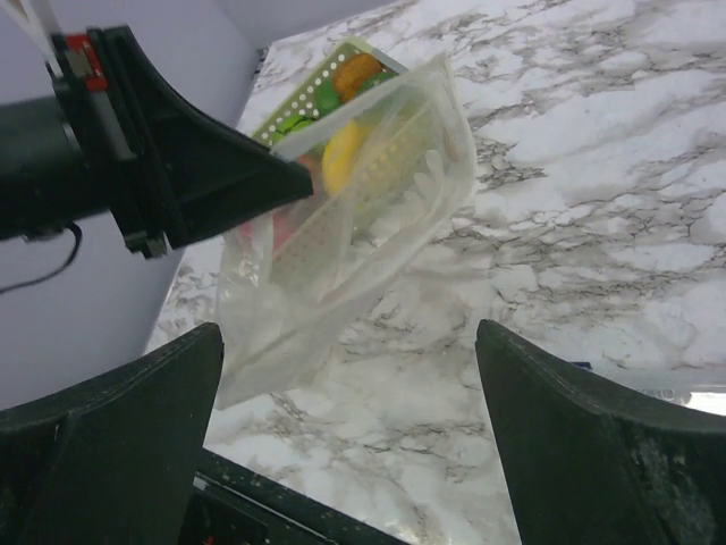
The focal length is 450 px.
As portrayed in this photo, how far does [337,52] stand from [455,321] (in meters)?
0.392

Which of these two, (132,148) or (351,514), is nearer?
(132,148)

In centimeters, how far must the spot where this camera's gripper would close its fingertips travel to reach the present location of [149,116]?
14.0

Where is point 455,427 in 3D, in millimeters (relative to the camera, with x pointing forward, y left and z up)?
(412, -83, -141)

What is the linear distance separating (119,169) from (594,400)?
201 mm

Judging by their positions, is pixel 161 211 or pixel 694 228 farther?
pixel 694 228

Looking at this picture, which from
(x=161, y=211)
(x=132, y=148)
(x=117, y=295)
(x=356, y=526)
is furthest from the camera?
(x=117, y=295)

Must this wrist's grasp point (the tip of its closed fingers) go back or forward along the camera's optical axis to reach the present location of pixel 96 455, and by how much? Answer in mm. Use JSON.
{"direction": "back", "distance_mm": 69}

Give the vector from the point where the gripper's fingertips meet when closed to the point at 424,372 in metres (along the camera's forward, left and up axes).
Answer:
(0.298, -0.065, -0.079)

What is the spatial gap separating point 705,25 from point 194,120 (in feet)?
1.652

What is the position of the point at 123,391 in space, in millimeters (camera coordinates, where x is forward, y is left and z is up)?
(90, 49, -24)

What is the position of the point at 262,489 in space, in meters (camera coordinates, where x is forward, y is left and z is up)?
(0.492, 0.115, -0.239)

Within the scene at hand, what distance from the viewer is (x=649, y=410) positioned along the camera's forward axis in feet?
0.250

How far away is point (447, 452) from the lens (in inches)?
16.04

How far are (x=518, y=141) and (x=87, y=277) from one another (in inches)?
24.94

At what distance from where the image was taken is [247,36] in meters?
0.869

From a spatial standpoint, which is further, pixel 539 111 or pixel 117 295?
pixel 117 295

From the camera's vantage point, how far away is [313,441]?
18.95 inches

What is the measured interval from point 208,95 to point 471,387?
706 mm

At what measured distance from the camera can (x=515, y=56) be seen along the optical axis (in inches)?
21.23

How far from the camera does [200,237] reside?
0.233 m

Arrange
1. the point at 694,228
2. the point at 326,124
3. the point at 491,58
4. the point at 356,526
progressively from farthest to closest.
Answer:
1. the point at 491,58
2. the point at 356,526
3. the point at 694,228
4. the point at 326,124

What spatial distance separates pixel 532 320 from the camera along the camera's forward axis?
0.413m

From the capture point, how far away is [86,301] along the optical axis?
0.667 meters

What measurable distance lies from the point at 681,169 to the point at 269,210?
1.220 ft

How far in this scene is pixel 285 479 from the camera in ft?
1.578

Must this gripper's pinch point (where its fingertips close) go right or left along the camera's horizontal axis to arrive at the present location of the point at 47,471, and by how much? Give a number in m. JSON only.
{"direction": "left", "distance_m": 0.043}
